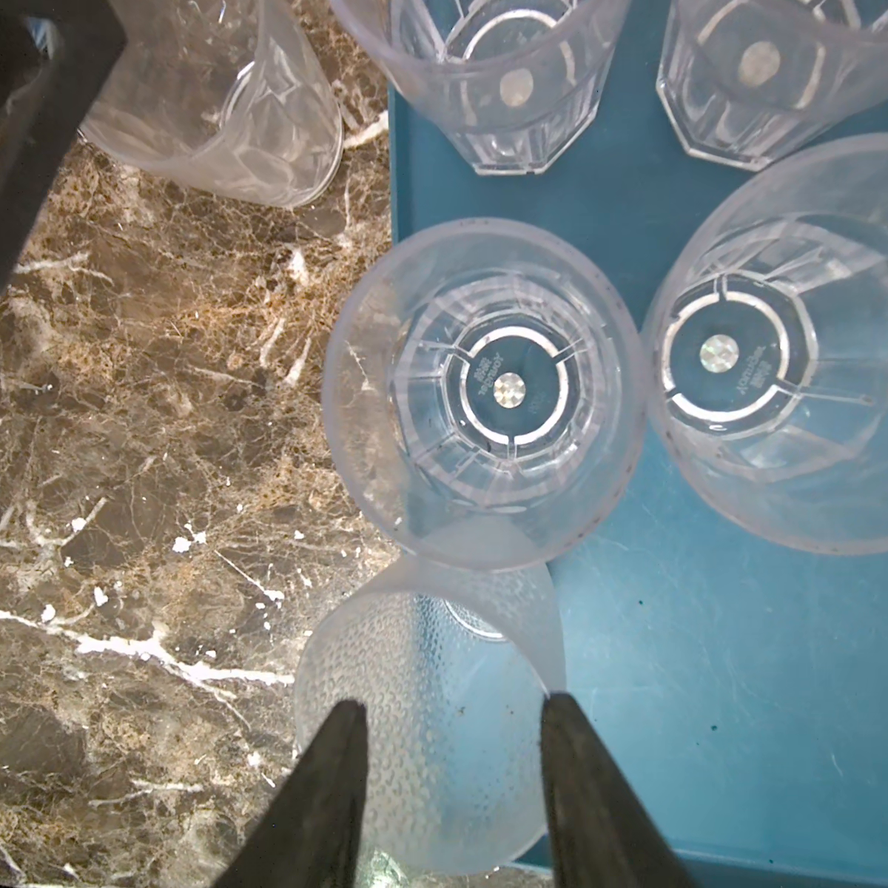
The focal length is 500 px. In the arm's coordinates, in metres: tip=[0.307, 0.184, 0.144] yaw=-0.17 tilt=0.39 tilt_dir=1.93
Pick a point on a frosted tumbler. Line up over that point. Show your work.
Frosted tumbler: at (182, 112)
Where the gripper would land: (515, 523)
Gap right in the picture ≈ -0.156 m
Gap up in the picture ≈ 0.172 m
Picture right, in the arm's axes = (cos(yaw), sin(yaw)) = (cos(-0.17), sin(-0.17)) = (0.986, -0.169)
Picture up, in the arm's axes = (-sin(yaw), cos(yaw)) = (0.169, 0.986)
Move = gap right × picture right + gap up × picture up = -0.156 × (0.986, -0.169) + 0.172 × (0.169, 0.986) = (-0.125, 0.196) m
New position = tip + move = (0.307, 0.184) + (-0.125, 0.196) = (0.182, 0.380) m
Length of the move = √((-0.125)² + 0.196²) = 0.232 m
Already lined up (within 0.02 m)? 0.232 ≥ 0.02, so no
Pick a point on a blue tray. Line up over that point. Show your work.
Blue tray: at (858, 719)
Where the gripper would land: (515, 523)
Gap right in the picture ≈ 0.143 m
Gap up in the picture ≈ -0.069 m
Picture right, in the arm's axes = (cos(yaw), sin(yaw)) = (cos(-0.17), sin(-0.17)) = (0.986, -0.169)
Picture up, in the arm's axes = (-sin(yaw), cos(yaw)) = (0.169, 0.986)
Move = gap right × picture right + gap up × picture up = 0.143 × (0.986, -0.169) + (-0.069) × (0.169, 0.986) = (0.129, -0.092) m
New position = tip + move = (0.307, 0.184) + (0.129, -0.092) = (0.436, 0.092) m
Length of the move = √(0.129² + (-0.092)²) = 0.158 m
Already lined up (within 0.02 m)? 0.158 ≥ 0.02, so no
